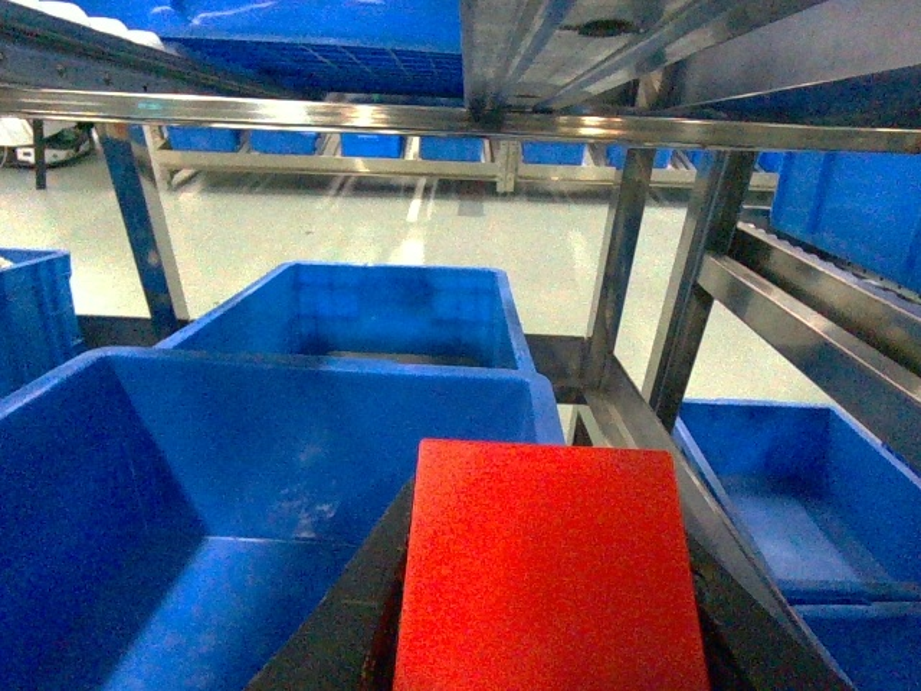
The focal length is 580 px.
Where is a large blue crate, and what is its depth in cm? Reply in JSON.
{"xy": [449, 315], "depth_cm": 88.1}
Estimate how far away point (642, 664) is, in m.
0.064
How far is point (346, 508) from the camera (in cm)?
49.2
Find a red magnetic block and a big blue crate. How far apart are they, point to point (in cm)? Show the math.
Red magnetic block: at (549, 575), depth ≈ 6.7 cm
Big blue crate: at (190, 495), depth ≈ 49.2 cm
Offset across the image ≈ 26.6 cm
Depth offset = 49.2 - 6.7 = 42.5 cm
Total distance = sqrt(offset across the image^2 + depth offset^2) = sqrt(26.6^2 + 42.5^2) = 50.1 cm
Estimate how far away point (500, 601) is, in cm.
6.5
